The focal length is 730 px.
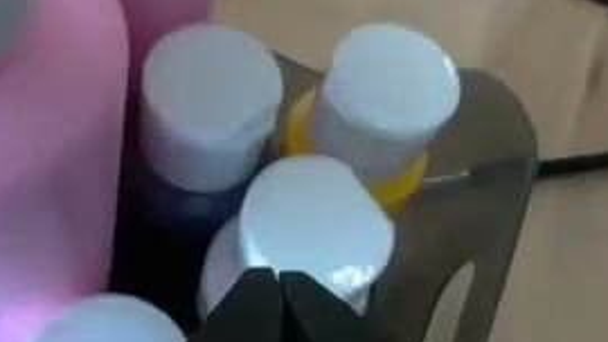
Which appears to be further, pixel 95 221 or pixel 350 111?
pixel 350 111

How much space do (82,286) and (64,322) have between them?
15mm

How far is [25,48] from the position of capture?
8.3 cm

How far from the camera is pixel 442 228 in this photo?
25.6 cm

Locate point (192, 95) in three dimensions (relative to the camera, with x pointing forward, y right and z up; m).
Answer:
(0.135, -0.021, 0.014)

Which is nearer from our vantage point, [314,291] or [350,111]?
[314,291]

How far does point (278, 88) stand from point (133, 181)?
0.04m

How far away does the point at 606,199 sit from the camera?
0.922 feet

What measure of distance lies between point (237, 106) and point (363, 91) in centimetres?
2.5

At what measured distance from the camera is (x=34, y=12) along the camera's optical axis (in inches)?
3.29

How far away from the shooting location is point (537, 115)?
295 millimetres

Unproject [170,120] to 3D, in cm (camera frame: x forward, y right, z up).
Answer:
(13.1, -2.5, 0.9)

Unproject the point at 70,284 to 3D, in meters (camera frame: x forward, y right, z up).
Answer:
(0.117, -0.039, -0.019)

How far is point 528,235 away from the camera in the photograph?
26.5cm

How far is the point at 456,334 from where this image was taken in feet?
0.78

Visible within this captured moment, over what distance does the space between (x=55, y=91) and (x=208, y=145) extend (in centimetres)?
5.0

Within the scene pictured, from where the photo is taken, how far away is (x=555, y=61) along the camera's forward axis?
0.31 metres

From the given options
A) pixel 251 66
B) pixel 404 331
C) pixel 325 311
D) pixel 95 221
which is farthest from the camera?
pixel 404 331

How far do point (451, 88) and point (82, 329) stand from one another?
0.280 ft

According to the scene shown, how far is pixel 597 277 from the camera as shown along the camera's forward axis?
0.861 ft

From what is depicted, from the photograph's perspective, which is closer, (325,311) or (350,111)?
(325,311)

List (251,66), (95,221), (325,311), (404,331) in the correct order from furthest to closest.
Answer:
1. (404,331)
2. (251,66)
3. (95,221)
4. (325,311)

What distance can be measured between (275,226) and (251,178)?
2.5 centimetres
